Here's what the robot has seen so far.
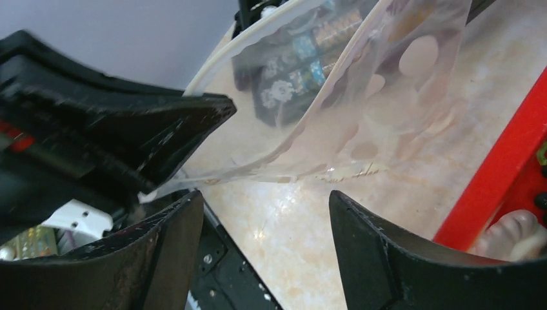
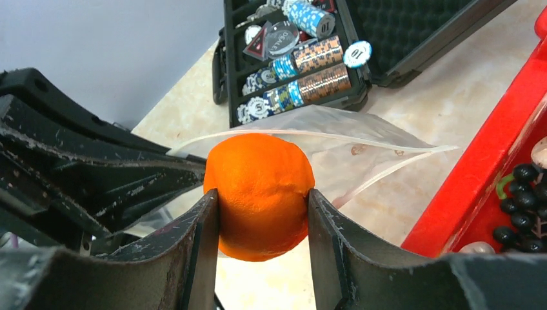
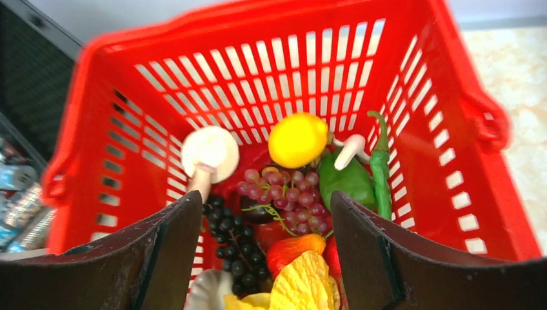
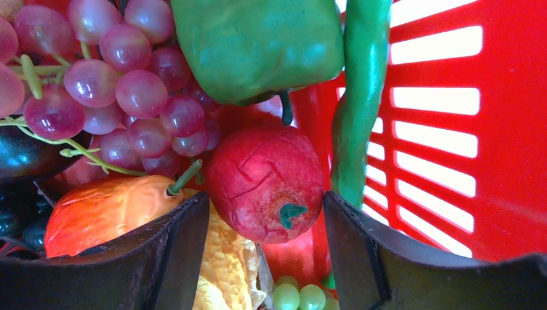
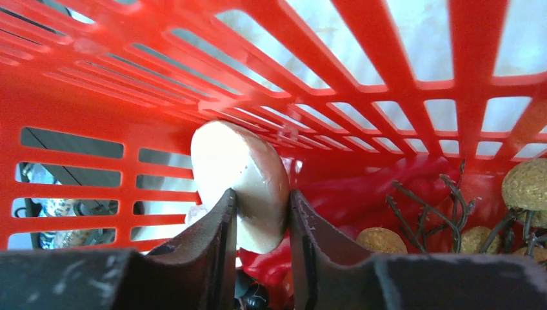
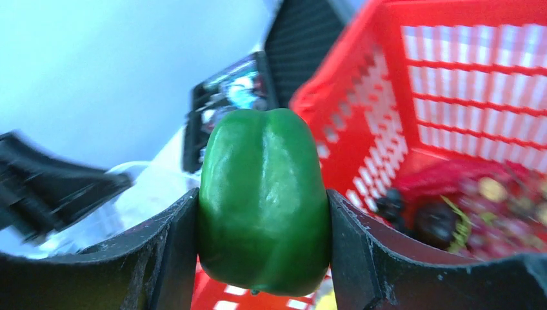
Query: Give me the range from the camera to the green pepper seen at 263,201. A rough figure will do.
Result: 12 cm
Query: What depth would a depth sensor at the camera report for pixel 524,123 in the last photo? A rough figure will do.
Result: 29 cm
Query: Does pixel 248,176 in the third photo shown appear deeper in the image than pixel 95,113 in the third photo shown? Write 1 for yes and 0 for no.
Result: 1
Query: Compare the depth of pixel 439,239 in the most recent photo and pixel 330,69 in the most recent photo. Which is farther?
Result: pixel 439,239 in the most recent photo
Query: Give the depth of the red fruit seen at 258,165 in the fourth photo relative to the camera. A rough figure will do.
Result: 12 cm
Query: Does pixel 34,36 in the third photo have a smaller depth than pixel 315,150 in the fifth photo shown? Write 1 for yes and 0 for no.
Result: 0
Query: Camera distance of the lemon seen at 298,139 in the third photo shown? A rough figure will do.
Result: 35 cm
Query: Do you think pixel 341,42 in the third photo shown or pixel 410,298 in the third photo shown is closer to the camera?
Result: pixel 410,298 in the third photo shown
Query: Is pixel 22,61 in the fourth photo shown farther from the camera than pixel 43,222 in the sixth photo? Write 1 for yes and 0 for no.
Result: 0
